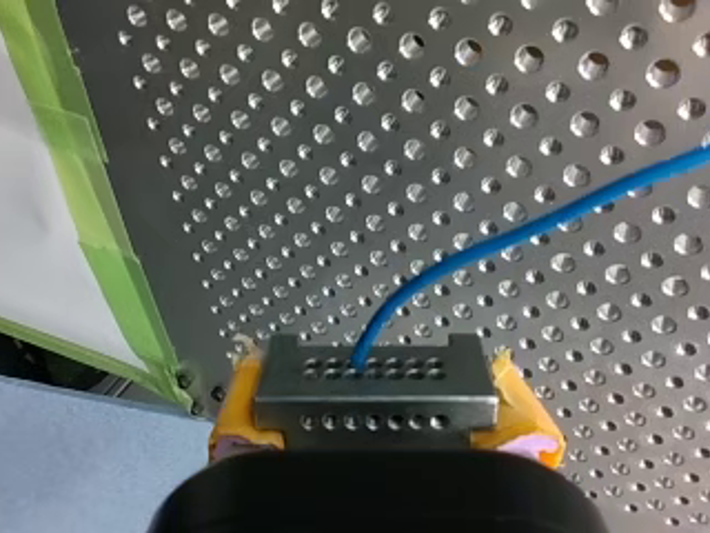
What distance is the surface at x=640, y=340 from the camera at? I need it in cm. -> Close to 26.9 centimeters.
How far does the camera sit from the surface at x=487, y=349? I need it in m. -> I'd estimate 0.312 meters.
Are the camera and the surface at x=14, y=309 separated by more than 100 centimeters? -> no
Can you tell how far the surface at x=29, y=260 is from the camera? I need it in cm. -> About 45.7 centimeters.
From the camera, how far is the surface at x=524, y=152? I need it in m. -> Looks like 0.237 meters.
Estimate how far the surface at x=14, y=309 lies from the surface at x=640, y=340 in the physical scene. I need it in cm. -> ~45.9 centimeters
